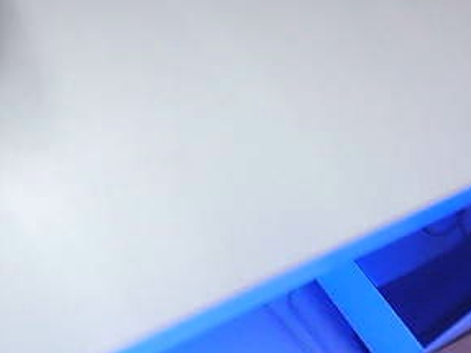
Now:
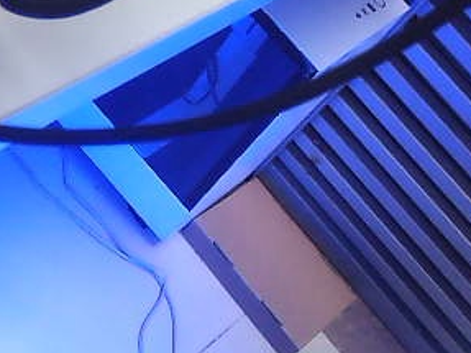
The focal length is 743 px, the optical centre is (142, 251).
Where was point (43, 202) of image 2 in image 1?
[267, 322]
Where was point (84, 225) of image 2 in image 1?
[306, 350]
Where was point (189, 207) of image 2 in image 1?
[424, 343]
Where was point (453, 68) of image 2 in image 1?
out of view
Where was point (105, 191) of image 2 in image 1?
[331, 317]
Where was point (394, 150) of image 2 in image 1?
out of view
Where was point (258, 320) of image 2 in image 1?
out of view
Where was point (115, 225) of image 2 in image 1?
out of view
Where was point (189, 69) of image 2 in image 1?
hidden
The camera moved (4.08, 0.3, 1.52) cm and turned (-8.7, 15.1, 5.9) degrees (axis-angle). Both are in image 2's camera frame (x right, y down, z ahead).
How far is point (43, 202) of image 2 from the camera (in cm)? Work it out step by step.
Same point in image 1: (267, 322)
Lens distortion: small
With the camera's turn undone = (267, 322) rotated by (8.7, -15.1, -5.9) degrees = (70, 205)
Shift in x = 70 - 43 = 27 px
Pixels from centre = 70 - 142 = -72 px
Depth = (focal length * move right - pixels from centre * move ahead) / shift = (743 * 4.08 - (-72) * 1.52) / 27 = (3031.44 - (-109.44)) / 27 = 3140.88 / 27 = 116.3 cm
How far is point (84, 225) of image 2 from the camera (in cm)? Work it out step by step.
Same point in image 1: (306, 350)
Lens distortion: small
With the camera's turn undone = (306, 350) rotated by (8.7, -15.1, -5.9) degrees = (110, 228)
Shift in x = 110 - 84 = 26 px
Pixels from centre = 110 - 142 = -32 px
Depth = (focal length * move right - pixels from centre * move ahead) / shift = (743 * 4.08 - (-32) * 1.52) / 26 = (3031.44 - (-48.64)) / 26 = 3080.08 / 26 = 118.5 cm
